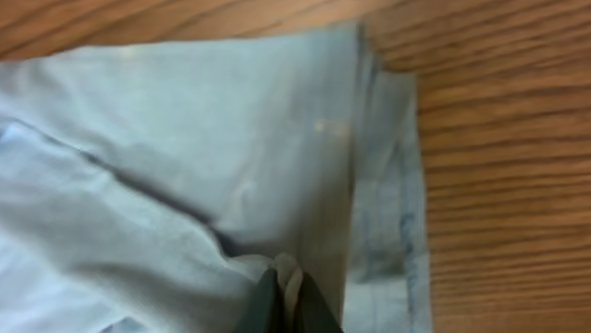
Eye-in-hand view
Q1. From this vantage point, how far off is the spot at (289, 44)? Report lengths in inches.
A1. 5.3 inches

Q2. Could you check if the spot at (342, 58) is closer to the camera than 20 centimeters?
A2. yep

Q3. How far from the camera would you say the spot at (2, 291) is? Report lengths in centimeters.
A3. 18.9 centimeters

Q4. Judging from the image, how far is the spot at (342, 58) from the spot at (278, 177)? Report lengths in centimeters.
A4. 5.8 centimeters

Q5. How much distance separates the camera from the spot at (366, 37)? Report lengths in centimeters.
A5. 13.2 centimeters

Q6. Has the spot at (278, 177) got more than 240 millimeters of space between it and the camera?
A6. nope

